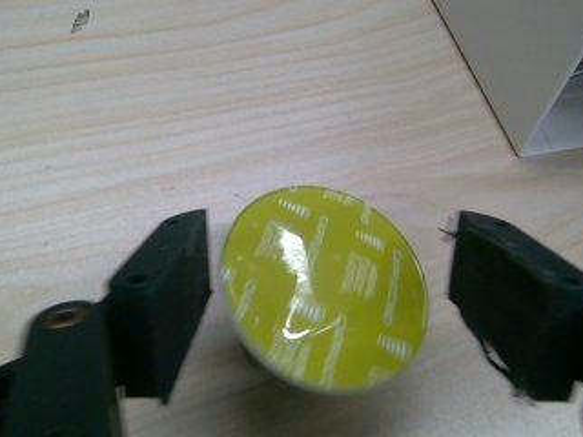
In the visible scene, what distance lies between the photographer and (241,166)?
0.149 metres

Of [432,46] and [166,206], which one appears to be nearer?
[166,206]

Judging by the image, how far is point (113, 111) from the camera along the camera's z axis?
158 millimetres

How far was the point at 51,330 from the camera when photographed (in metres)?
0.061

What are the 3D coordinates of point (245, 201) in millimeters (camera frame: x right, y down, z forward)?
(-17, -6, 143)

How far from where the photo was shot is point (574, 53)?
0.126m

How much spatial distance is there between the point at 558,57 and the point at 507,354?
11.0 cm

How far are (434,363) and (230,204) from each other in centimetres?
8.5

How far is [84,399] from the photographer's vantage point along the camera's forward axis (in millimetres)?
49

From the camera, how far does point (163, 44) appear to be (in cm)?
17.7

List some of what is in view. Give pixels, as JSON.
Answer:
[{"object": "yellow-green foil lid", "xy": [325, 288]}]

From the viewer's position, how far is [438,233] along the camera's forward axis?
141mm

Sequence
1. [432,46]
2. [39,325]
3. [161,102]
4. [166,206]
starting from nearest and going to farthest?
[39,325] < [166,206] < [161,102] < [432,46]

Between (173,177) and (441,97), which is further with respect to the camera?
(441,97)

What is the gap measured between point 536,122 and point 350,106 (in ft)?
0.233

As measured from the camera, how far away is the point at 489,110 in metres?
0.170

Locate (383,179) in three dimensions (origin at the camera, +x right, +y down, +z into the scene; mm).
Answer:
(35, -15, 150)

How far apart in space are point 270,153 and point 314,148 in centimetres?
1.7
